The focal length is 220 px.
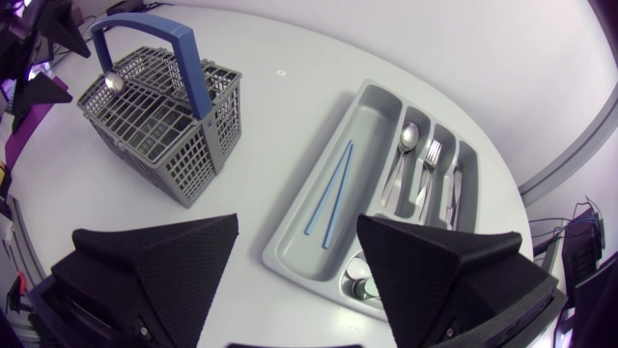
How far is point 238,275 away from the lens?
0.230m

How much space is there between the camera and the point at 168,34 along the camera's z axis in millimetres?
122

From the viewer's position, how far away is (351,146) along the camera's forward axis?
0.356 m

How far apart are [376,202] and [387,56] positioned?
1.646 feet

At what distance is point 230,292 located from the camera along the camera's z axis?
0.218m

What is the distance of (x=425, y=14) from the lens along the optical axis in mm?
408

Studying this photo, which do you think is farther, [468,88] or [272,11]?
[272,11]

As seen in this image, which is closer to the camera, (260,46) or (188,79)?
(188,79)

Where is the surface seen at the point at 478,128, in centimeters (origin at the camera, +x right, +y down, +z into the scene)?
(53.4, -10.4, 49.2)

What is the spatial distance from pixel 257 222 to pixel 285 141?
0.446ft

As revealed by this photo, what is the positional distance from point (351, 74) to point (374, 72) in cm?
7.7

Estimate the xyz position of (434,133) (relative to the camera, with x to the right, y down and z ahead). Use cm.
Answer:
(26.1, -5.6, 36.9)

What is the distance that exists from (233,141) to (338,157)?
161 millimetres

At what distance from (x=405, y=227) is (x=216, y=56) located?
518mm

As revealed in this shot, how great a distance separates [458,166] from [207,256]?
0.475 meters

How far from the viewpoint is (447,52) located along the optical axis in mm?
457

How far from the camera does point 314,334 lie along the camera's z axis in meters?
0.203

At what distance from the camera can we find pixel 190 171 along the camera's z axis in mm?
222

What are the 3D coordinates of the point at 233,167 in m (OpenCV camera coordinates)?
(-0.096, 0.007, 0.305)

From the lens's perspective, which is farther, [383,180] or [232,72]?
[383,180]

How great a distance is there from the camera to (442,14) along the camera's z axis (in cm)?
38.2

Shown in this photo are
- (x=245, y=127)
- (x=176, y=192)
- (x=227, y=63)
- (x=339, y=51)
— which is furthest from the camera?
(x=339, y=51)

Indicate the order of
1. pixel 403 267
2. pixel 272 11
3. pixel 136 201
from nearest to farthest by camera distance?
pixel 403 267, pixel 136 201, pixel 272 11
